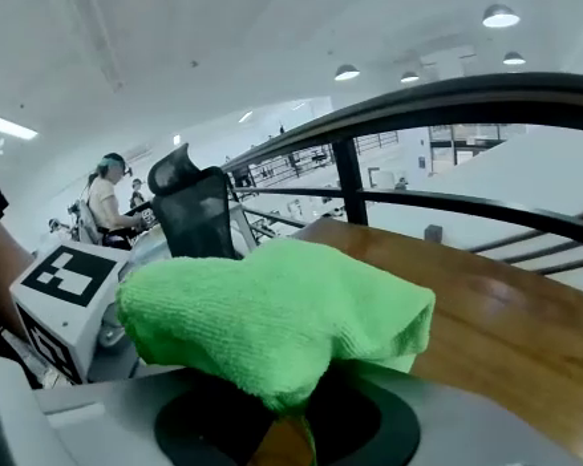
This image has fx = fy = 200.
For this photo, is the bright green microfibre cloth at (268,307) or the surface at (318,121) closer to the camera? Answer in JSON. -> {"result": "bright green microfibre cloth at (268,307)"}
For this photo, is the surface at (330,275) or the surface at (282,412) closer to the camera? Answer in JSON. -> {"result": "surface at (282,412)"}
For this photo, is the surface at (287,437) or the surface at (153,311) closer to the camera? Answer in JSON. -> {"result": "surface at (153,311)"}
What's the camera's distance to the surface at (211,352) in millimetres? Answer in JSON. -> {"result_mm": 60}
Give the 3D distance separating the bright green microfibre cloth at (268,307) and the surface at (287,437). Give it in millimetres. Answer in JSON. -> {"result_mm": 186}
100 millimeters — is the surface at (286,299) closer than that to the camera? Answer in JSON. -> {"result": true}
